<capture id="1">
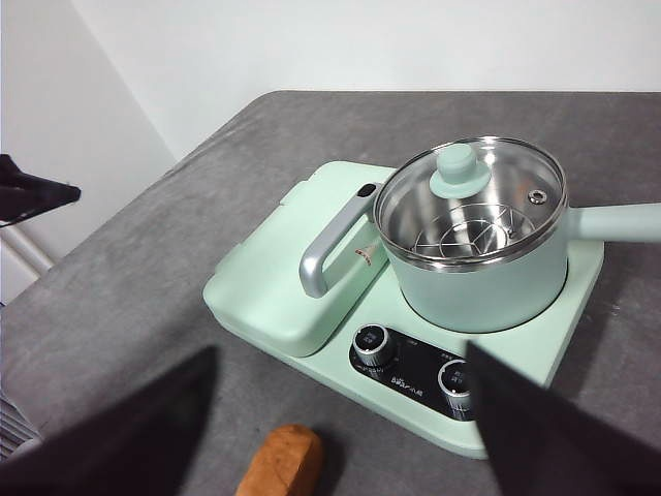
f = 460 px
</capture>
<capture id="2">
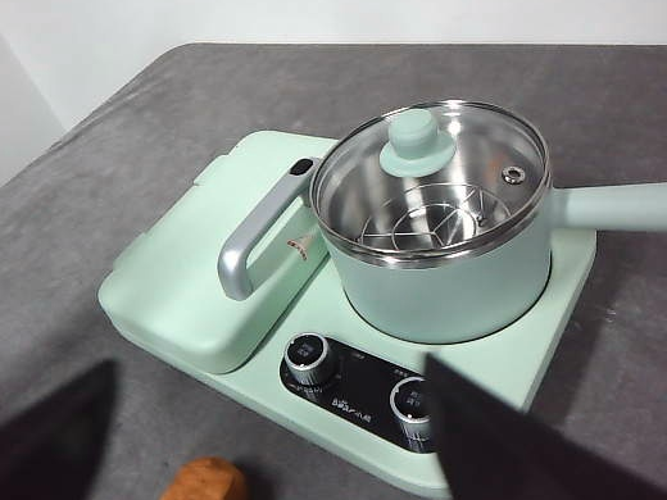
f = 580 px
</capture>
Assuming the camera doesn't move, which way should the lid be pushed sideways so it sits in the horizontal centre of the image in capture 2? left
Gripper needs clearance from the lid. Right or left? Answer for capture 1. left
